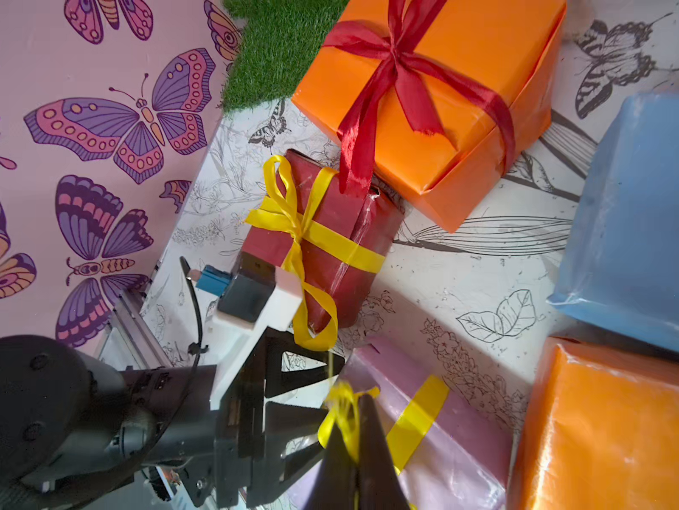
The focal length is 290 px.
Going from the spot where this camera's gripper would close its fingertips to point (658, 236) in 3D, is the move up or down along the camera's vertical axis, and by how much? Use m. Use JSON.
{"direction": "up", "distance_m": 0.058}

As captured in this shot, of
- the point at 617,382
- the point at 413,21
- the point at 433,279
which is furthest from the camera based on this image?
the point at 433,279

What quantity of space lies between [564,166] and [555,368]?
169 millimetres

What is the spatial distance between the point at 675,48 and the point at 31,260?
84.5cm

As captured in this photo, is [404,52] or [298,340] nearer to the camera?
[404,52]

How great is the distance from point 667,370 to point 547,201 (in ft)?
0.461

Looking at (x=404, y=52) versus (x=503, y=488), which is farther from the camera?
(x=404, y=52)

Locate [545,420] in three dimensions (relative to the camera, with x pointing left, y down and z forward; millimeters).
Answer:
(-124, 92, 165)

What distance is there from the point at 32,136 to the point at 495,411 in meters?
0.680

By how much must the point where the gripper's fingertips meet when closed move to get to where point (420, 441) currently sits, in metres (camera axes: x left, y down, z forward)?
(-0.051, 0.071, 0.101)

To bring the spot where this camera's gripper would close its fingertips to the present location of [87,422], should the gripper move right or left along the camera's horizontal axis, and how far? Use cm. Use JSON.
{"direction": "left", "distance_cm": 12.6}

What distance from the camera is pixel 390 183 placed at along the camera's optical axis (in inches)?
9.71

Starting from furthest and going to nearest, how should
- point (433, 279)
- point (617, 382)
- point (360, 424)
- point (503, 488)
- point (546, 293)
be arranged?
point (433, 279) → point (546, 293) → point (503, 488) → point (617, 382) → point (360, 424)

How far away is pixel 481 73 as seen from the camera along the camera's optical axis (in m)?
0.184

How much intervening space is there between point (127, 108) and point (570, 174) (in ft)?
2.109

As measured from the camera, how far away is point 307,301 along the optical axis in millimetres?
270

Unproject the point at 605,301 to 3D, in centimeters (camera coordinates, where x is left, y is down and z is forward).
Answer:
(-15.3, 2.5, 15.6)

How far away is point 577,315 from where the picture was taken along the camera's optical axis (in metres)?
0.178

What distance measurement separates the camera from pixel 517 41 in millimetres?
175

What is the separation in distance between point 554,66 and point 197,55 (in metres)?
0.586

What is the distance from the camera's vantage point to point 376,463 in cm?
6.7

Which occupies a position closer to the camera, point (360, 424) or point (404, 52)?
point (360, 424)

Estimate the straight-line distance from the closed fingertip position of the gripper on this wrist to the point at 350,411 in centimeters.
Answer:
1.2

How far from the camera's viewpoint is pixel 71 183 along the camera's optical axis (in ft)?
1.618

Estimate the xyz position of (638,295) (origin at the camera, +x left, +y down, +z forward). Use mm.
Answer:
(-166, 21, 149)

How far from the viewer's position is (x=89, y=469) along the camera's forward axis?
0.151 meters

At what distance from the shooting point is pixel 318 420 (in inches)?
7.90
